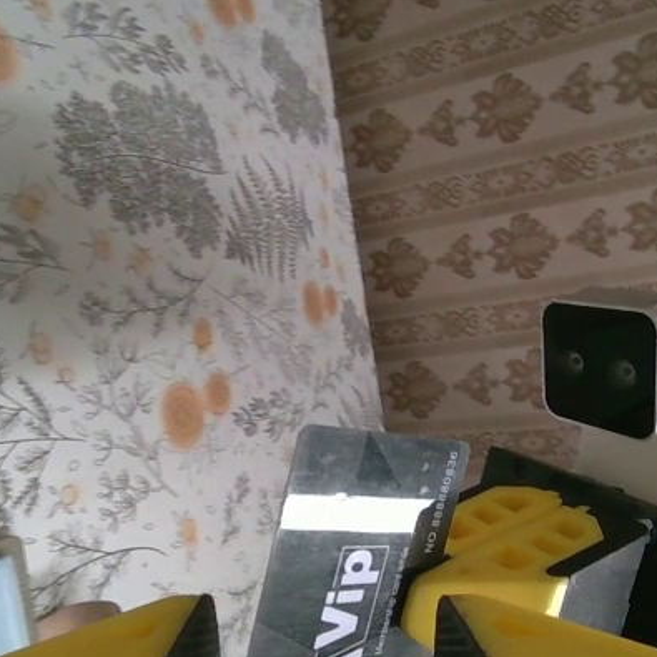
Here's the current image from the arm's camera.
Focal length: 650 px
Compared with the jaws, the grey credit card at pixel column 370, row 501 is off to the right.
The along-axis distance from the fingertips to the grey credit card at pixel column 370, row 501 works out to 51mm.
